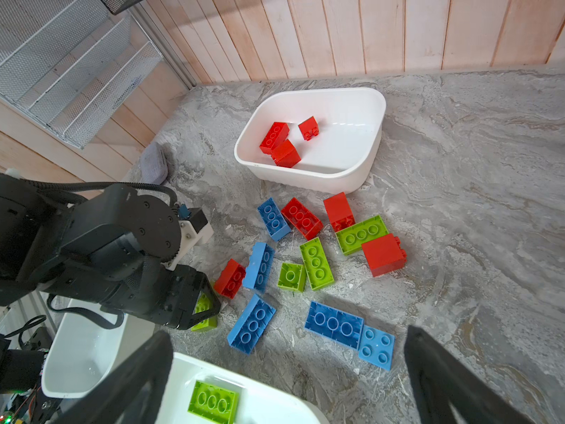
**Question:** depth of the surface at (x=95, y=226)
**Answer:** About 17.8cm.

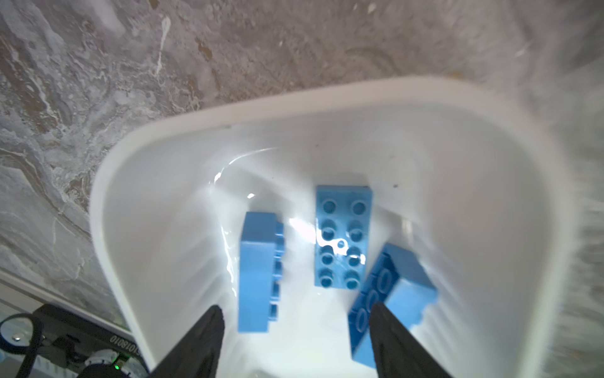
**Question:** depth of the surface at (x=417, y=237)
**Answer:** About 12.7cm.

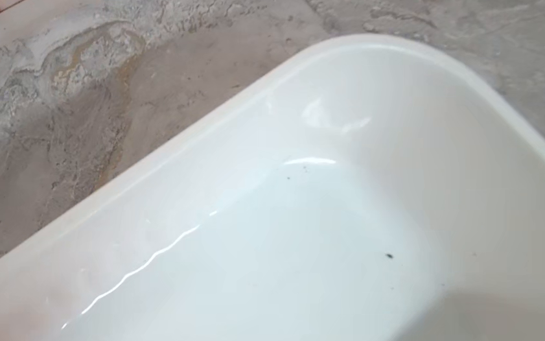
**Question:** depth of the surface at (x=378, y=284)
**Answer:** About 21.2cm.

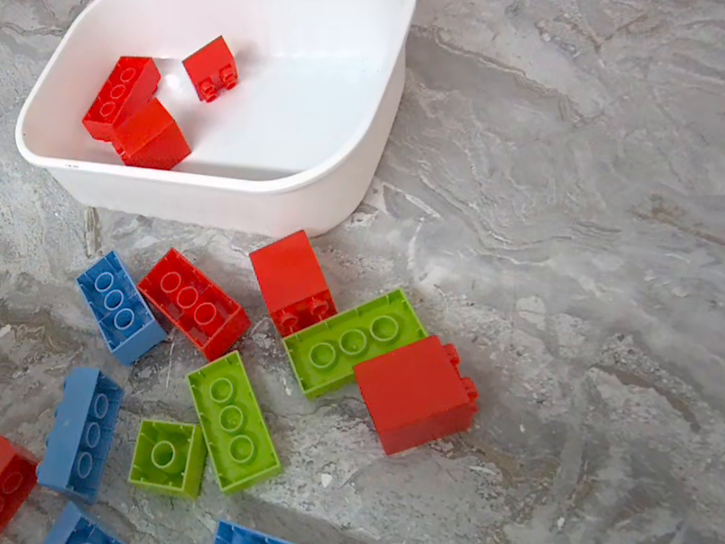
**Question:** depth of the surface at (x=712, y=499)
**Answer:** About 28.3cm.

